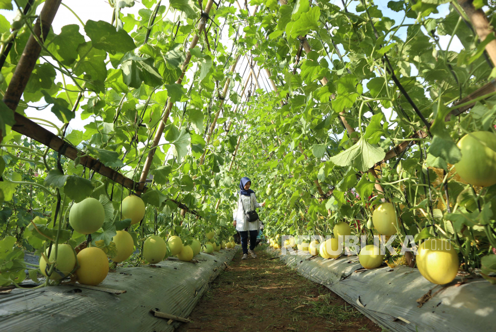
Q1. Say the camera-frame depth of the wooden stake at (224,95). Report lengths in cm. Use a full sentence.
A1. Judging by eye, the wooden stake at (224,95) is 477 cm from the camera.

